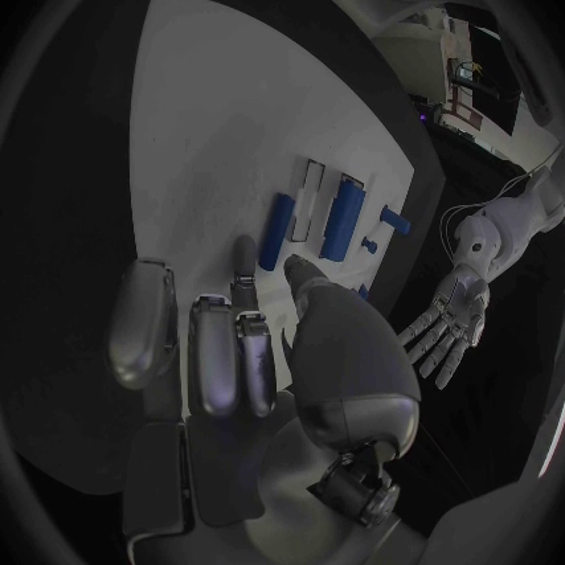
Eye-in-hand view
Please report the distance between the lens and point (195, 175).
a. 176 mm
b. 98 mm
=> b.
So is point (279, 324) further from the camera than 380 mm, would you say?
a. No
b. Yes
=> a.
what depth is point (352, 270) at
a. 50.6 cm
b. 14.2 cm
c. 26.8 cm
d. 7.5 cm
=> c.
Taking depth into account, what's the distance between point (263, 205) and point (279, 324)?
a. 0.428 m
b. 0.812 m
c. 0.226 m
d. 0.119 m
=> d.
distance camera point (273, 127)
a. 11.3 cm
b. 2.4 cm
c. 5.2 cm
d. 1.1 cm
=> a.
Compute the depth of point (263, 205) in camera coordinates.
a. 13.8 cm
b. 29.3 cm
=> a.
